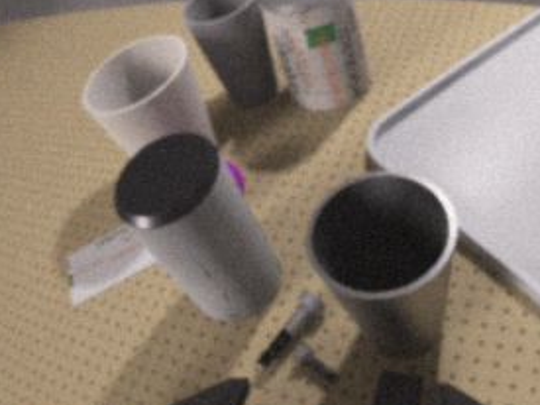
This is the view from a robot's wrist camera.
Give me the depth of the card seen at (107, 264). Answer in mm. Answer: About 430mm.
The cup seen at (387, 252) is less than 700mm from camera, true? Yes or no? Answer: Yes.
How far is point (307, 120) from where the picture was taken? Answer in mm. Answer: About 458mm.
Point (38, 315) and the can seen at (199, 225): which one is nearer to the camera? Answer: The can seen at (199, 225).
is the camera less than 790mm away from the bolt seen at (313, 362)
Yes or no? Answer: Yes.
